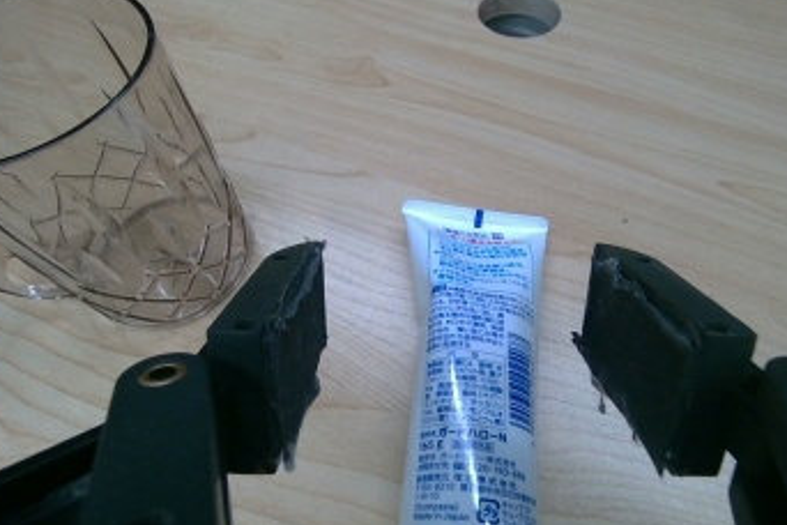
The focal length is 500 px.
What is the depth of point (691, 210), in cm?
22.3
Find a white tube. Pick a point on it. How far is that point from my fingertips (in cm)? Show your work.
Where the fingertips would meet: at (455, 291), depth: about 11.2 cm
White tube: at (475, 247), depth: about 20.0 cm
Ahead = object depth - fingertip depth = 20.0 - 11.2 = 8.8 cm
Right of the fingertips: about 1.5 cm
Down from the fingertips: about -1.2 cm
Total distance = sqrt(ahead^2 + right^2 + down^2) = sqrt(8.8^2 + 1.5^2 + (-1.2)^2) = 9.0 cm
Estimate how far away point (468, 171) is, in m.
0.239
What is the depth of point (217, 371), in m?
0.070
